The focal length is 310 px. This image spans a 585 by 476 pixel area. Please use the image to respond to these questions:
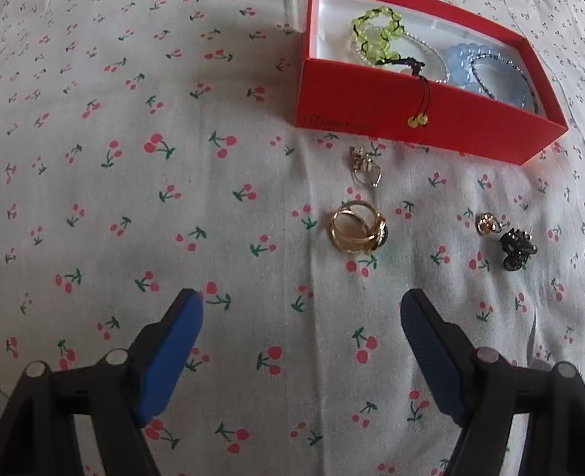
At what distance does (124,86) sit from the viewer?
0.16m

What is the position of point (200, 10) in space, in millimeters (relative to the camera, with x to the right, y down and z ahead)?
(-73, -174, 184)

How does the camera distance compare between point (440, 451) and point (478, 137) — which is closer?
point (440, 451)

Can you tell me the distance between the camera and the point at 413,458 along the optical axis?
0.395 ft

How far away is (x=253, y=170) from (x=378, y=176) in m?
0.07

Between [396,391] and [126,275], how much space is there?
144 millimetres

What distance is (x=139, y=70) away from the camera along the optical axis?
166 mm

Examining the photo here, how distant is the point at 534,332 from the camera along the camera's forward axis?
14.5cm

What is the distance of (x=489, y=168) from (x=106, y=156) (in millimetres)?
243

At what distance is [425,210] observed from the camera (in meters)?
0.17

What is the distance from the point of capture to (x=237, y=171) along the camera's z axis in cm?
15.6

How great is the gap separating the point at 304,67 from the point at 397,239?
10.0cm

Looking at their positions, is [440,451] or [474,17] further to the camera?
[474,17]

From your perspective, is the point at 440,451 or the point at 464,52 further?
the point at 464,52

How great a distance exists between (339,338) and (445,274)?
69 millimetres

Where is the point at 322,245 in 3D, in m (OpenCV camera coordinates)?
(0.015, 0.004, 0.153)

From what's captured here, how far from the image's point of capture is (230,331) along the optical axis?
13.8 cm

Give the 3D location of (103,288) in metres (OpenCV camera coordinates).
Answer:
(-0.095, 0.027, 0.134)

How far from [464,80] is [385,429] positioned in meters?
0.20

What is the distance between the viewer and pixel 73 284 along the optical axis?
0.432ft

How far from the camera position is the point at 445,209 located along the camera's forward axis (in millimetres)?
165
